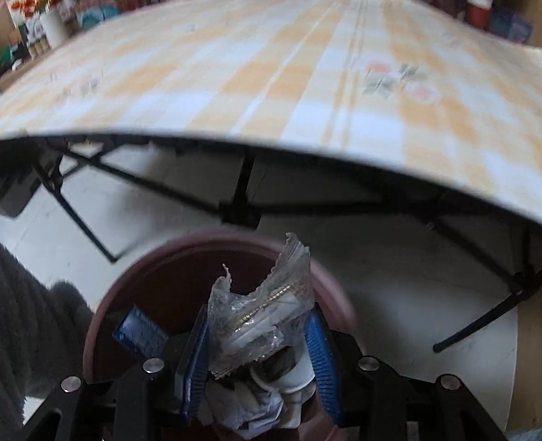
Find a brown bin. Give the pixel, then the depth in m. Don't guess: give not visible if it isn't shown.
(109,316), 0.24 m

Which one is more in the foreground, the surface at (286,41) or the surface at (396,252)? Reply in plain English.
The surface at (286,41) is closer.

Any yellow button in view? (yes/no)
No

